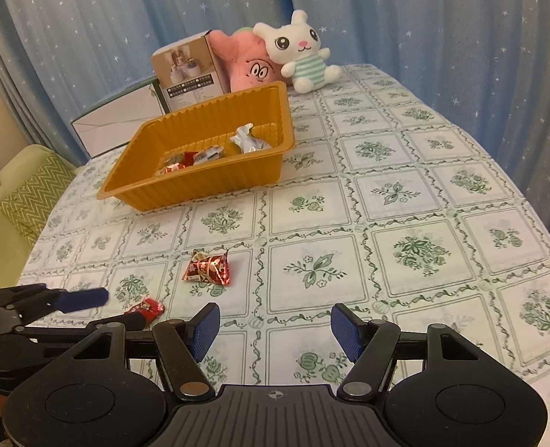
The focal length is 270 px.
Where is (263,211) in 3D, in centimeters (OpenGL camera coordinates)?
(-1.3, 1.3, -31.0)

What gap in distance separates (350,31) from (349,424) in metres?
0.80

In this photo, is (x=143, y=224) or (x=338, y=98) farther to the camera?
(x=338, y=98)

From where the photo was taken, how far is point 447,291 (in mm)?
192

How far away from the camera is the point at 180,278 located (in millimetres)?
272

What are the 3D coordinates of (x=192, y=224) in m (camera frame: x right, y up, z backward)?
(-0.099, 0.000, -0.325)

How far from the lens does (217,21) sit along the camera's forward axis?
0.67 m

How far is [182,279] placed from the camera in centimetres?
26.3

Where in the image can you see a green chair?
[23, 193]

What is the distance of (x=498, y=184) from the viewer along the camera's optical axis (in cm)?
25.4

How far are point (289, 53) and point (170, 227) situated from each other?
403mm

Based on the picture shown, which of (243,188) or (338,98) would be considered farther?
(338,98)

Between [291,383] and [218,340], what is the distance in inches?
2.87

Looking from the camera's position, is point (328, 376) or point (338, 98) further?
point (338, 98)

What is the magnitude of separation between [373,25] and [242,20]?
361 millimetres

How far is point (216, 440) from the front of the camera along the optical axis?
3.9cm

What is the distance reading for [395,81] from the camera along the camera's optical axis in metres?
0.51

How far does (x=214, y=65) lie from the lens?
51.6 centimetres
